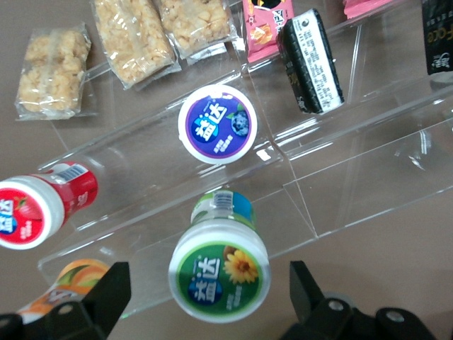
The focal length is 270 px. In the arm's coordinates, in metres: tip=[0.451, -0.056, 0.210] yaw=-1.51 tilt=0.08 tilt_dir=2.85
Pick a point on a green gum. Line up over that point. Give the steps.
Green gum: pixel (220, 268)
Spot straight below the gripper: (212, 264)
Offset right in the picture ≈ 0.005 m
Offset up in the picture ≈ 0.005 m
Picture right, in the arm's axes = (cos(yaw), sin(yaw)) = (cos(-1.51), sin(-1.51)) = (0.061, -0.998)
Picture up, in the arm's axes = (-sin(yaw), cos(yaw)) = (0.998, 0.061)
Move = offset right * picture right + offset up * picture up = 0.005 * (0.061, -0.998) + 0.005 * (0.998, 0.061) = (0.005, -0.005) m
New position = tip + move = (0.451, -0.056) + (0.005, -0.005) = (0.456, -0.061) m
Distance to move = sqrt(0.005^2 + (-0.005)^2) = 0.007 m
Lined up to begin with (within 0.02 m)? 0.007 < 0.02, so yes
